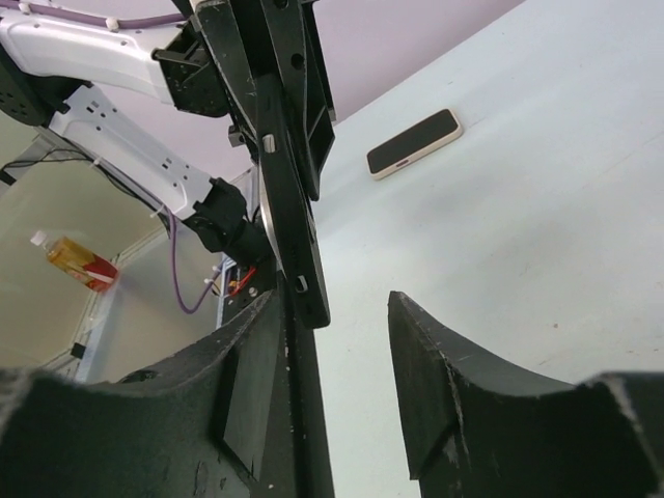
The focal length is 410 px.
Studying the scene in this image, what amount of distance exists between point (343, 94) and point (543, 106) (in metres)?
0.414

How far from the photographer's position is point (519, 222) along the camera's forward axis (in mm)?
440

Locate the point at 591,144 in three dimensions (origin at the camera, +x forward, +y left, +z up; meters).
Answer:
(0.448, -0.285, 0.119)

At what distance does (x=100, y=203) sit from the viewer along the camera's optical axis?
1.000 m

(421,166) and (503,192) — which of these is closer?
(503,192)

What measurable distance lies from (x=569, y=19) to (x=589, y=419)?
2.468ft

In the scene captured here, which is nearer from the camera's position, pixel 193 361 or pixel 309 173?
pixel 193 361

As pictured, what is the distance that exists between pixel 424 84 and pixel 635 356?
0.563 meters

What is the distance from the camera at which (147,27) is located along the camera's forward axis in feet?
1.229

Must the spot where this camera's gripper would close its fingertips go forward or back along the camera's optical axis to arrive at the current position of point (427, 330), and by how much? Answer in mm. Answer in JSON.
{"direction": "back", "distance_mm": 48}

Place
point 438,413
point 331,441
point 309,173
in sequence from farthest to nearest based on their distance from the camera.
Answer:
point 331,441 → point 309,173 → point 438,413

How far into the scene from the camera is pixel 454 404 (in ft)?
0.218

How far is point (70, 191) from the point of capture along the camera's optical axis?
0.974 metres

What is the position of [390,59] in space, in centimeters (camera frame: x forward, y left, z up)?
(78.3, -10.4, 37.2)

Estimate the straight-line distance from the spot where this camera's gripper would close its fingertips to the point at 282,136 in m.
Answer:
0.073

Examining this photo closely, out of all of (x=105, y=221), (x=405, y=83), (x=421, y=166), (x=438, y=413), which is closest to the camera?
(x=438, y=413)

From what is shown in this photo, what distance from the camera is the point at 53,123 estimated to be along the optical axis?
1.538 ft

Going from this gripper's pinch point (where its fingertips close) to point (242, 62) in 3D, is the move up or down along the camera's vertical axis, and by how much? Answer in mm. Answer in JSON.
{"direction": "up", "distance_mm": 126}

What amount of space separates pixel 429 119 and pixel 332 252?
25.9cm

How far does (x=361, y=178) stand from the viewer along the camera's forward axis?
2.141ft

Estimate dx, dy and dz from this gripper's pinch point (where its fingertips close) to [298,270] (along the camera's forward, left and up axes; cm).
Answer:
(0.4, 1.3, 1.0)

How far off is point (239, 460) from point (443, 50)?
33.22 inches

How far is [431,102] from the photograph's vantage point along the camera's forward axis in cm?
67.7

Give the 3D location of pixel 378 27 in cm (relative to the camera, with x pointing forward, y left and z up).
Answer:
(74.2, -7.6, 41.2)

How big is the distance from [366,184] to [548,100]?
0.272m

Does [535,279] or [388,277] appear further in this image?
[388,277]

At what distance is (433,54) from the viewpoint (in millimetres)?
780
